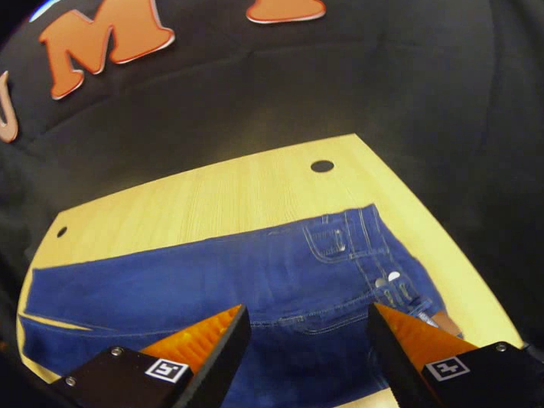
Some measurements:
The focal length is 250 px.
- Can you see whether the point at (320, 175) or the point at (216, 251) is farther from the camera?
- The point at (320, 175).
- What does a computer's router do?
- Forwards data between networks
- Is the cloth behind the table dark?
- Yes, it is.
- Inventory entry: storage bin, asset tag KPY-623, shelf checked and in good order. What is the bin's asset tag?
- The bin's asset tag is KPY-623.
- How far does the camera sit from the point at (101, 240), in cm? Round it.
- 49 centimetres.
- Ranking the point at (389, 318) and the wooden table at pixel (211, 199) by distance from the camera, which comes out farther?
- The wooden table at pixel (211, 199).
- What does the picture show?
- A pair of blue jeans lies on a pale wooden table in front of a dark cloth with orange letters, with two gripper fingers at the bottom.
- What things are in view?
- Jeans, table, dark cloth, orange letters, gripper fingers
